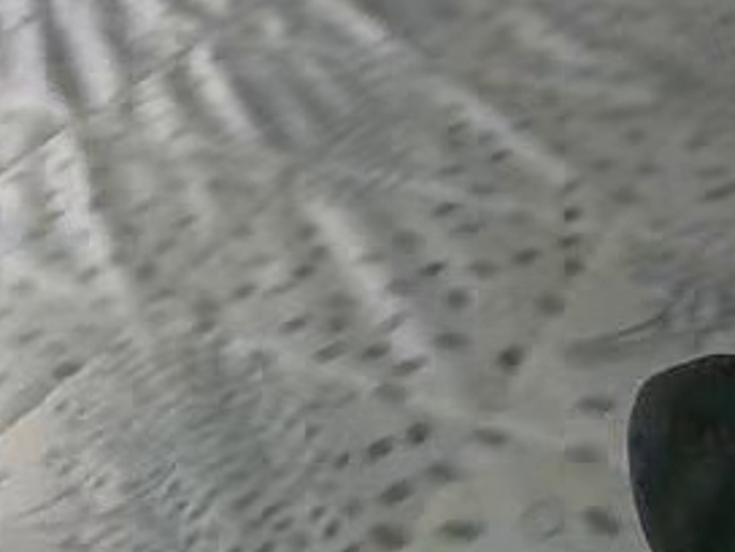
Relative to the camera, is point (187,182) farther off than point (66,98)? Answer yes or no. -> No.
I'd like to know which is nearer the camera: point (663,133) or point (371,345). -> Point (371,345).
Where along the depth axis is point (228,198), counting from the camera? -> ~0.36 meters.
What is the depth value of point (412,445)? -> ~0.26 meters.
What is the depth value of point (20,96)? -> ~0.44 meters.
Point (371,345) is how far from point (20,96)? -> ~0.22 meters.
